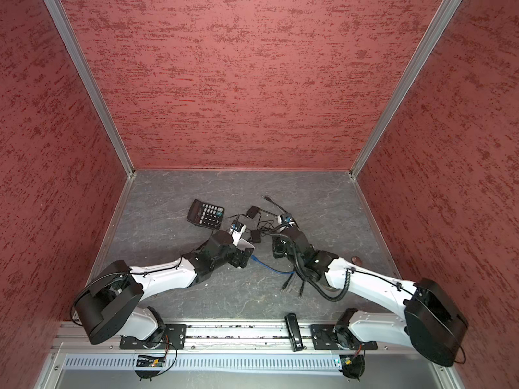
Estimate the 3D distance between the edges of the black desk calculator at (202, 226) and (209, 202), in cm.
11.7
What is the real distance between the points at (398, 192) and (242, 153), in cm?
69.5
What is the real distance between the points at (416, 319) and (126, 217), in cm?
103.4
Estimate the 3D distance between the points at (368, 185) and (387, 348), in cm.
71.4
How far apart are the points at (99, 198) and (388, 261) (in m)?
1.244
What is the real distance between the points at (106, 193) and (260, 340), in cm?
86.7
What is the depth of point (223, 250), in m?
0.669
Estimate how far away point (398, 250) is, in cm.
95.9
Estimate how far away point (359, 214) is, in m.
1.080
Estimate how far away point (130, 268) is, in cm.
47.9
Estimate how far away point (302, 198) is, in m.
1.135
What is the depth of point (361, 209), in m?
1.097
